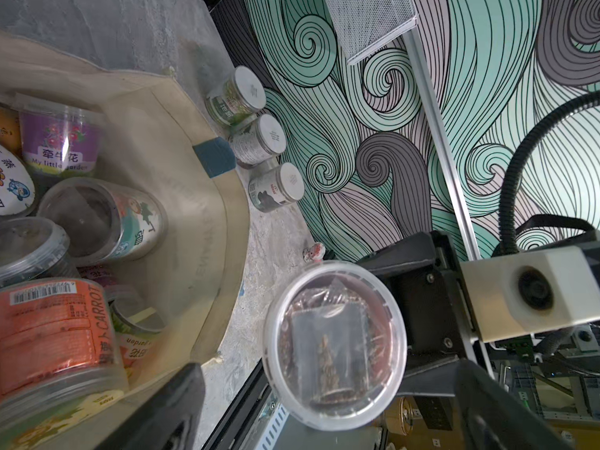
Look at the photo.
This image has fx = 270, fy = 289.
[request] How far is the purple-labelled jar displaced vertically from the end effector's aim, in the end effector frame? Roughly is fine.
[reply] 4 cm up
